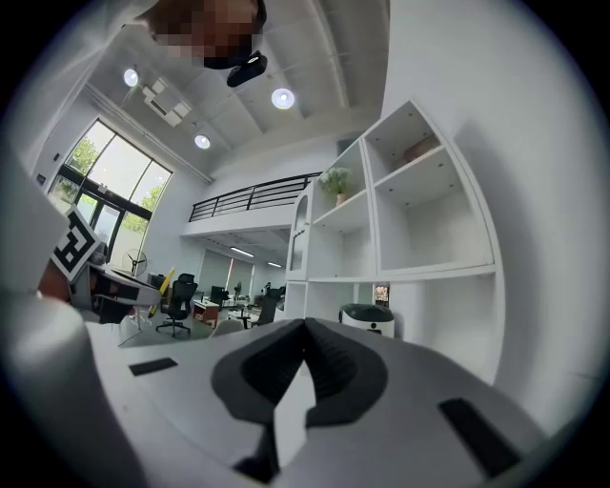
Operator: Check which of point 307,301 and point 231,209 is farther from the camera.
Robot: point 231,209
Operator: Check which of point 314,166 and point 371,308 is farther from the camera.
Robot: point 314,166
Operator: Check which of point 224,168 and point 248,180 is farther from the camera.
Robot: point 224,168
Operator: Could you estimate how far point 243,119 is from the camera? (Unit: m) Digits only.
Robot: 3.65
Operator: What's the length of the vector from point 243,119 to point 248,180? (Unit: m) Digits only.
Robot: 2.34
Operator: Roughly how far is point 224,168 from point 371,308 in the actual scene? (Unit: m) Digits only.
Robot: 6.08
